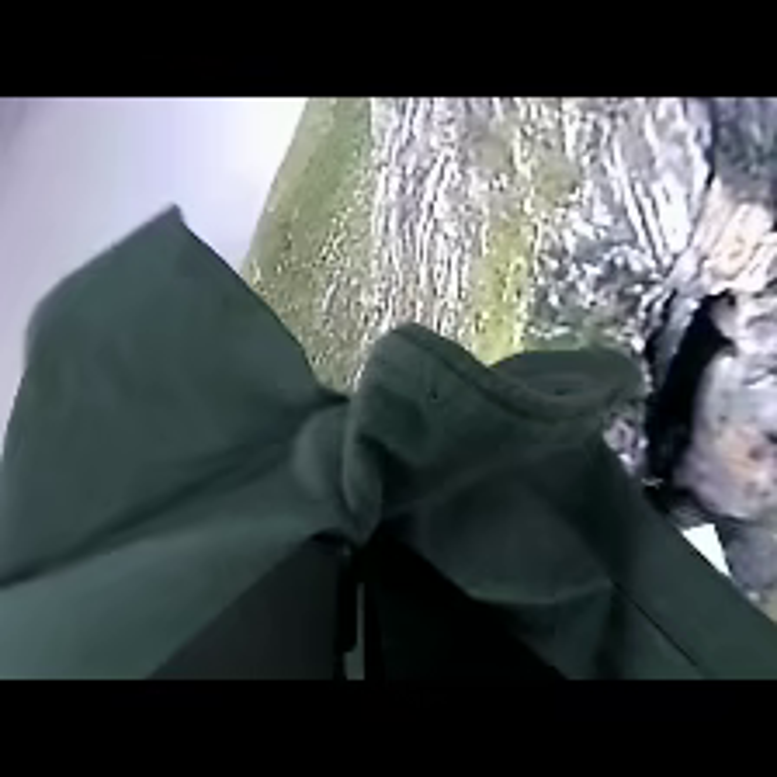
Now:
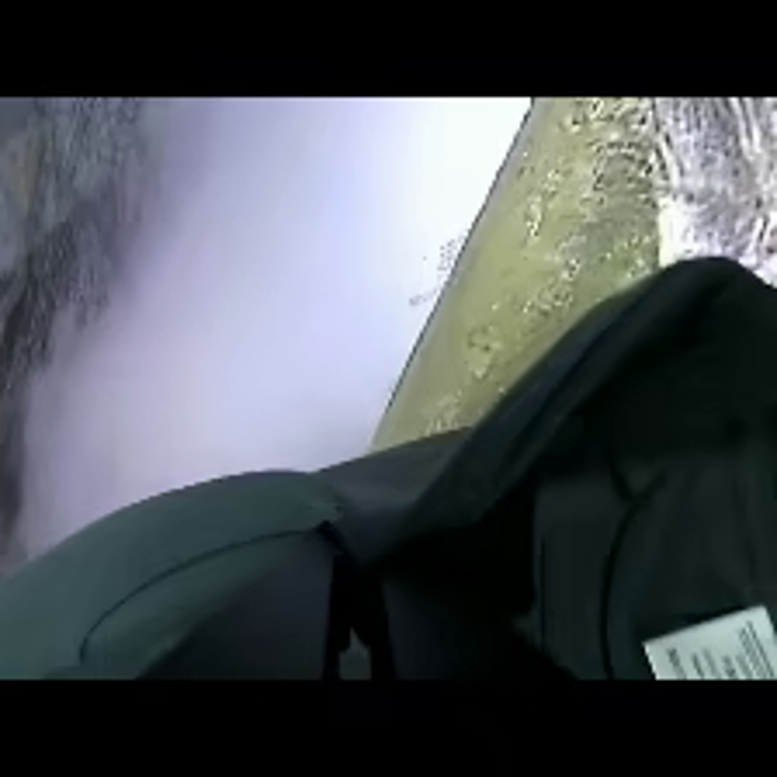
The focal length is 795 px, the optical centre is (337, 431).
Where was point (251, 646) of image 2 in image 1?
on the gripper
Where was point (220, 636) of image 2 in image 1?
on the gripper
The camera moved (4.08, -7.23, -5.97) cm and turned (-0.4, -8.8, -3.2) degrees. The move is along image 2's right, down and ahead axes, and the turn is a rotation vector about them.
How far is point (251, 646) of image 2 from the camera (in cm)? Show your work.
Same point in image 1: it moves with the camera, so can't triangulate
Depth: about 12.9 cm
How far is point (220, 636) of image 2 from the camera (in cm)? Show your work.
Same point in image 1: it moves with the camera, so can't triangulate
Depth: about 13.1 cm
